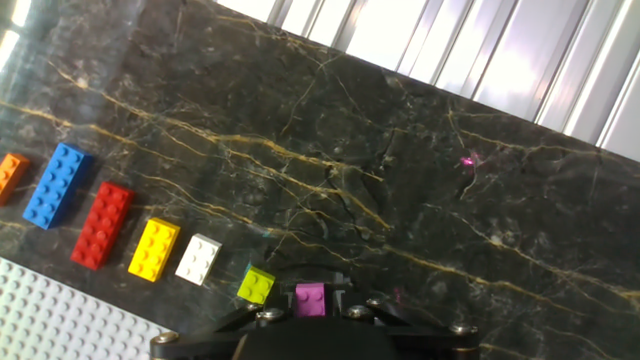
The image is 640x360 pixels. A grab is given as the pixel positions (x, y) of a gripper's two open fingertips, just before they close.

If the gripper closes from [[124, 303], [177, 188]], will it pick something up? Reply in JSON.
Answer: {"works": true}

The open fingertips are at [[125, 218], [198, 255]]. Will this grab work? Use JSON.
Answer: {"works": false, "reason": "blocked"}

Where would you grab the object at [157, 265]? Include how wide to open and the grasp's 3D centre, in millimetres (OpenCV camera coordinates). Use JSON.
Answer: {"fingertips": [[139, 293], [171, 202]], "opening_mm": 55, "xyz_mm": [-96, 42, 260]}

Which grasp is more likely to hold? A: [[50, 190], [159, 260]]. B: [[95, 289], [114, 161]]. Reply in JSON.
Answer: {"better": "B", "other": "blocked"}

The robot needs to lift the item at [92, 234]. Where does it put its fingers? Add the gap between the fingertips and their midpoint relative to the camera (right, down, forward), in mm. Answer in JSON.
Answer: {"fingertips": [[88, 280], [123, 169]], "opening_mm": 67, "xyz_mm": [-124, 28, 260]}

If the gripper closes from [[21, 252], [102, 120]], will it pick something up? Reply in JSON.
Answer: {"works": true}

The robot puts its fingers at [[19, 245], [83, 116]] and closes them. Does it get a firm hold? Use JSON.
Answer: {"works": true}

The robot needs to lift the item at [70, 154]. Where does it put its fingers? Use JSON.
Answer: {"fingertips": [[40, 254], [81, 117]]}

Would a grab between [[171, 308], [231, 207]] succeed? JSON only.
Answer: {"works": true}

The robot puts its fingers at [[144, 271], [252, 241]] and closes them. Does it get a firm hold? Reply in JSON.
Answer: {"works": false, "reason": "blocked"}

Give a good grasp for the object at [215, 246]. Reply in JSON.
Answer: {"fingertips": [[187, 307], [213, 207]]}

